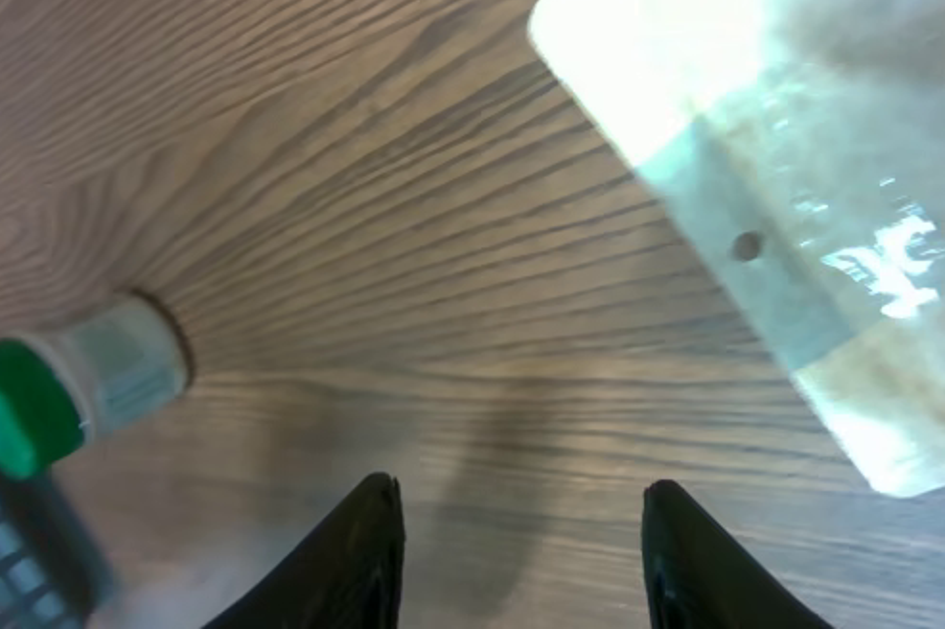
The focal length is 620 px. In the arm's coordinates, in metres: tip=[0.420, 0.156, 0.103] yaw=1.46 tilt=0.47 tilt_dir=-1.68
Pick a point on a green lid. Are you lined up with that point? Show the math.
Green lid: pixel (8, 397)
Where the gripper would land: (706, 263)
Offset right in the picture ≈ -0.284 m
Offset up in the picture ≈ -0.095 m
Picture right, in the arm's axes = (cos(yaw), sin(yaw)) = (cos(1.46), sin(1.46)) = (0.111, 0.994)
Picture up, in the arm's axes = (-sin(yaw), cos(yaw)) = (-0.994, 0.111)
Move = offset right * picture right + offset up * picture up = -0.284 * (0.111, 0.994) + (-0.095) * (-0.994, 0.111) = (0.063, -0.293) m
Target = tip + move = (0.420, 0.156) + (0.063, -0.293) = (0.483, -0.137) m
Distance to move = sqrt(0.063^2 + (-0.293)^2) = 0.300 m
Lined up (within 0.02 m)? 0.300 >= 0.02, so no
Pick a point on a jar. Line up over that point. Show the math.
Jar: pixel (50, 388)
Where the gripper would land: (706, 263)
Offset right in the picture ≈ -0.281 m
Offset up in the picture ≈ -0.098 m
Picture right, in the arm's axes = (cos(yaw), sin(yaw)) = (cos(1.46), sin(1.46)) = (0.111, 0.994)
Picture up, in the arm's axes = (-sin(yaw), cos(yaw)) = (-0.994, 0.111)
Move = offset right * picture right + offset up * picture up = -0.281 * (0.111, 0.994) + (-0.098) * (-0.994, 0.111) = (0.066, -0.290) m
Target = tip + move = (0.420, 0.156) + (0.066, -0.290) = (0.486, -0.134) m
Distance to move = sqrt(0.066^2 + (-0.290)^2) = 0.297 m
Lined up before moving (within 0.02 m)? 0.297 >= 0.02, so no
